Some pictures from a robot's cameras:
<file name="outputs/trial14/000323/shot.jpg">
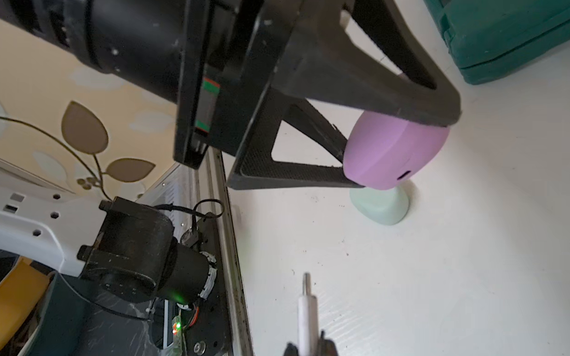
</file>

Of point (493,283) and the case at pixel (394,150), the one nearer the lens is the case at pixel (394,150).
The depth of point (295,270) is 33.1 centimetres.
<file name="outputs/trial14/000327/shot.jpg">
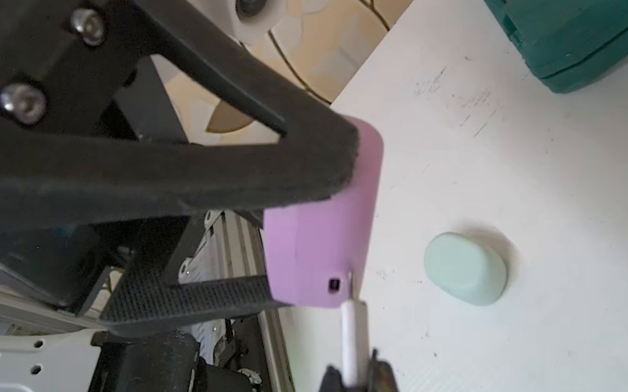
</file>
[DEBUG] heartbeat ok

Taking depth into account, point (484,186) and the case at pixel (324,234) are 26.0 centimetres apart.
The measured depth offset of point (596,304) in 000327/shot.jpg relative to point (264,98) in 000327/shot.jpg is 13.7 centimetres.
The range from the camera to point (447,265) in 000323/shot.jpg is 23.7 centimetres.
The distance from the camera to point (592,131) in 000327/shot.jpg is 27.1 centimetres.
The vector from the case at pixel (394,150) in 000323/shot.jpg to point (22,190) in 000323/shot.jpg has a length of 31.4 centimetres.
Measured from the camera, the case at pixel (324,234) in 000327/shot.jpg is 10.0 centimetres away.
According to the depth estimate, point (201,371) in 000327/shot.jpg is 38.1 centimetres from the camera.
